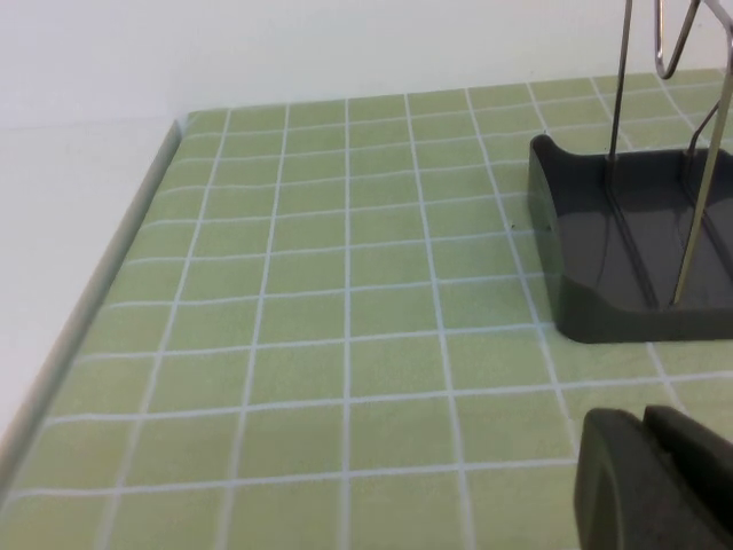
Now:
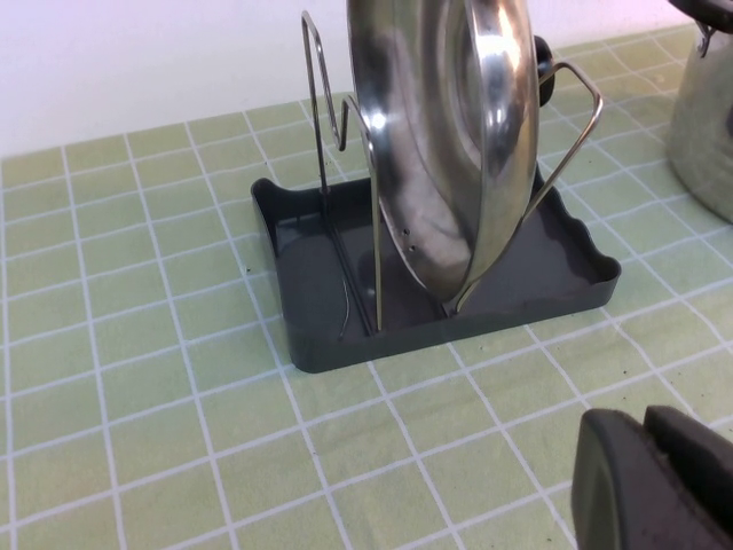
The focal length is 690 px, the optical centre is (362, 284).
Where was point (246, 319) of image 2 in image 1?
[505, 270]
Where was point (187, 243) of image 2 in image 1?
[451, 193]
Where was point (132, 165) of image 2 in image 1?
[408, 121]
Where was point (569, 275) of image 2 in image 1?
out of view
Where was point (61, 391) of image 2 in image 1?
[310, 301]
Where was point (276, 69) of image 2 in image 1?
[572, 42]
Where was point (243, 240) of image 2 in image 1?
[510, 197]
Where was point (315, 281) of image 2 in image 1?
[588, 247]
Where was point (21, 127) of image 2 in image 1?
[314, 75]
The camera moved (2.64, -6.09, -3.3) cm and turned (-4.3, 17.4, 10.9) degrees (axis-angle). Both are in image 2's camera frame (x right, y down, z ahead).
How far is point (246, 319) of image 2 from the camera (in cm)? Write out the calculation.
In image 1: (505, 270)
Lens distortion: small
Without the rotation = (505, 270) rotated by (4.3, -17.4, -10.9) degrees = (284, 212)
Disparity in y = 212 - 319 = -107 px
Pixels from centre = 212 - 284 = -72 px
Depth = (focal length · move down - pixels from centre · move ahead) / disparity = (690 · (-6.09) - (-72) · (-3.3)) / (-107) = (-4202.1 - 237.6) / (-107) = -4439.7 / (-107) = 41.5 cm
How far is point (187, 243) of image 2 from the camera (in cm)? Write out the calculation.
In image 1: (451, 193)
Lens distortion: small
Without the rotation = (451, 193) rotated by (4.3, -17.4, -10.9) degrees = (216, 143)
Disparity in y = 143 - 243 = -100 px
Pixels from centre = 143 - 284 = -141 px
Depth = (focal length · move down - pixels from centre · move ahead) / disparity = (690 · (-6.09) - (-141) · (-3.3)) / (-100) = (-4202.1 - 465.3) / (-100) = -4667.4 / (-100) = 46.7 cm
